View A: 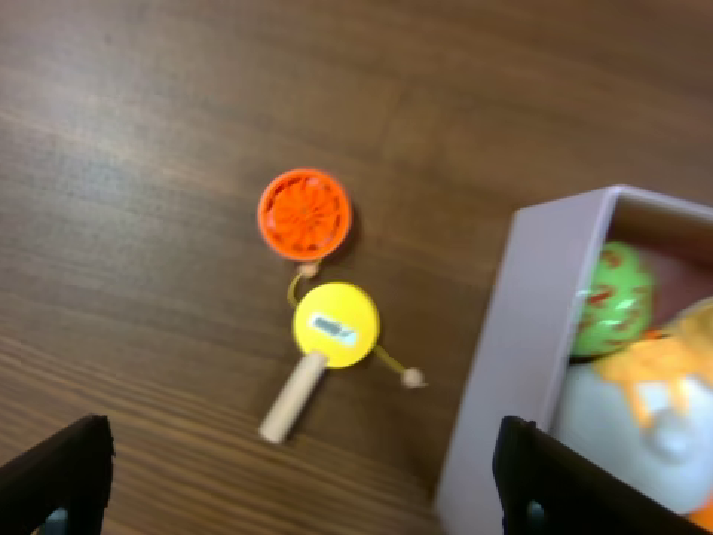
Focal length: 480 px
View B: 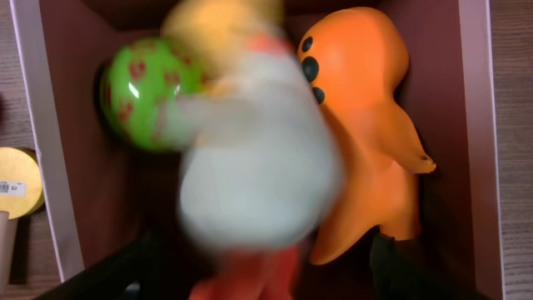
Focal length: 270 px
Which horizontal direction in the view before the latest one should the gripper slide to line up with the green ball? Right.
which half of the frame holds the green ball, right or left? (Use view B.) Left.
